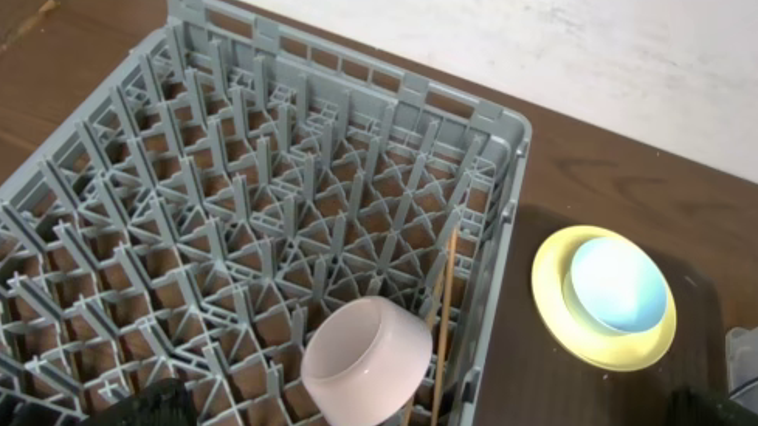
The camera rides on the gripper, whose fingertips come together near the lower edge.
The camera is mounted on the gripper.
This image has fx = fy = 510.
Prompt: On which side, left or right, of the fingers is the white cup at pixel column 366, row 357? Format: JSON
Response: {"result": "left"}

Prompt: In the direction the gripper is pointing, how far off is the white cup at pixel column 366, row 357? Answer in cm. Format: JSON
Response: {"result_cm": 24.1}

